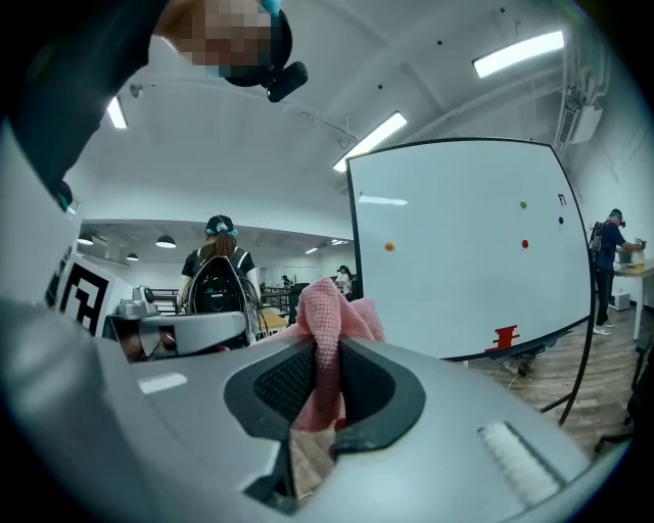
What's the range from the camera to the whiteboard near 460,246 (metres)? 0.456
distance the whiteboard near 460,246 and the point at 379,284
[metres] 0.334
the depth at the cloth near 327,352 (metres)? 0.092
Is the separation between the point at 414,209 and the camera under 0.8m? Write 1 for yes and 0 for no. 1
